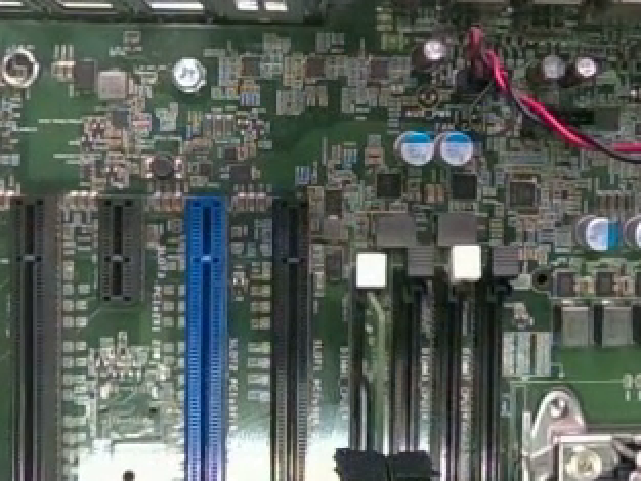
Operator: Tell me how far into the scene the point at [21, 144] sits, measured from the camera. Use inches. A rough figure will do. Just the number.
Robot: 8
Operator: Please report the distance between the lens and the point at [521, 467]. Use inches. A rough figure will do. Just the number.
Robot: 8
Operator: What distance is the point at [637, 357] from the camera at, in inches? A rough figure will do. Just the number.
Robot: 8
